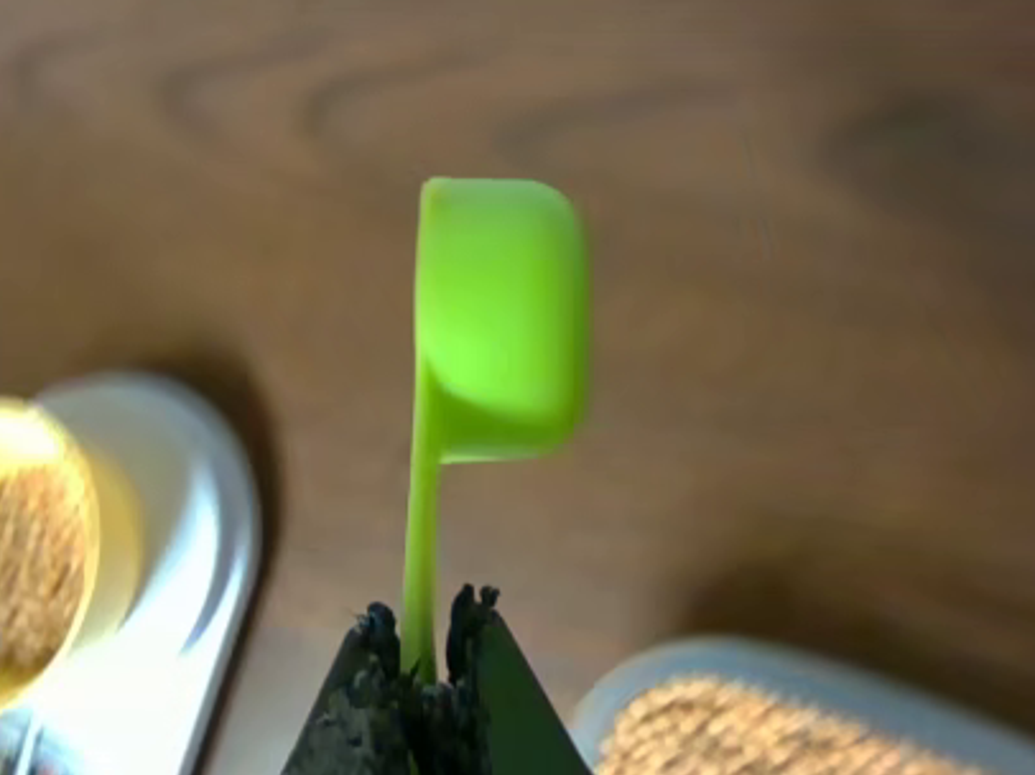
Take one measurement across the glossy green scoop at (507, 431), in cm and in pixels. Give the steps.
Physical span ≈ 2.2 cm
Edge pixels: (415, 427), (570, 434)
Apparent span = sqrt((570 - 415)^2 + (434 - 427)^2) = 155 px
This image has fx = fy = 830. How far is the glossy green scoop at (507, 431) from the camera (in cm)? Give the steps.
Distance from the camera = focal length * physical span / apparent span = 830 * 2.2 / 155 = 11.8 cm
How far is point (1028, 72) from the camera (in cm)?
31.8
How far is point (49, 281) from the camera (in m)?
0.450
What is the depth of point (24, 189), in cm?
46.9
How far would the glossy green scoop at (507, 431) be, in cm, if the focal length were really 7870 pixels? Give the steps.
Distance from the camera = focal length * physical span / apparent span = 7870 * 2.2 / 155 = 111.7 cm
